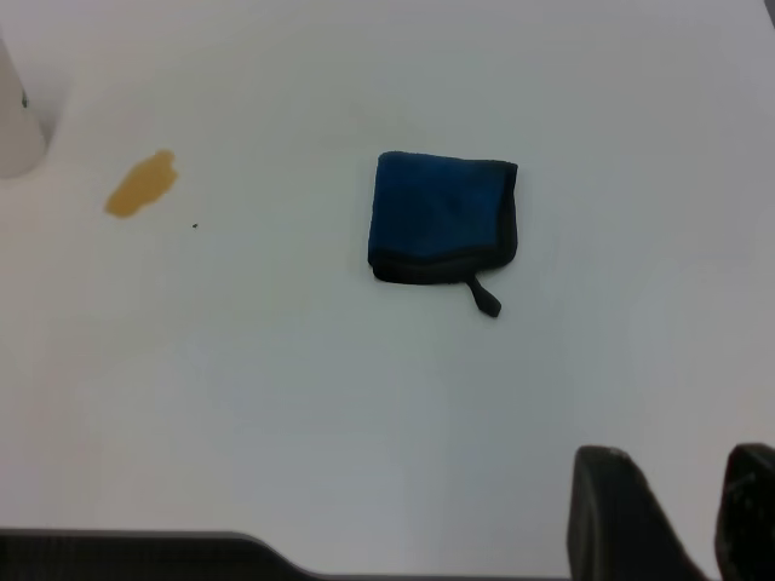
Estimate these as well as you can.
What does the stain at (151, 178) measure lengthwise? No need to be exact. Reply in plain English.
Along its longest axis, the stain at (151, 178) measures 74 mm.
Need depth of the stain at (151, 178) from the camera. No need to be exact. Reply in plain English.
The camera is separated from the stain at (151, 178) by 632 mm.
